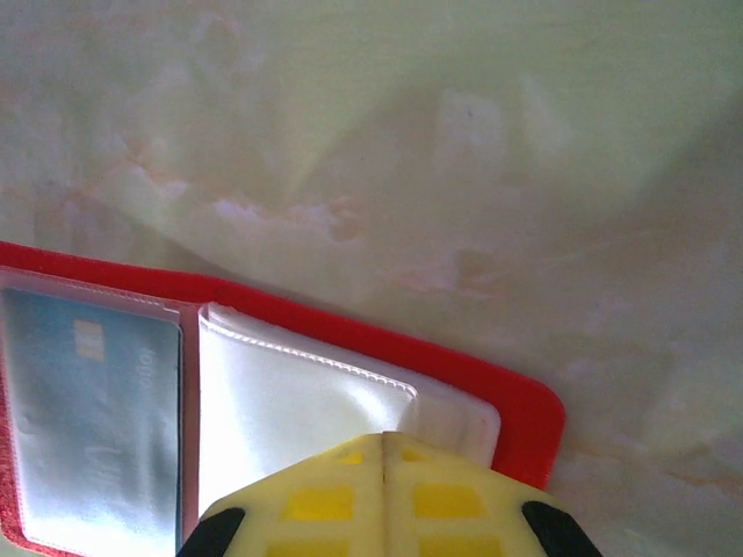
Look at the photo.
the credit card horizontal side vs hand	left
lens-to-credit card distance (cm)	12
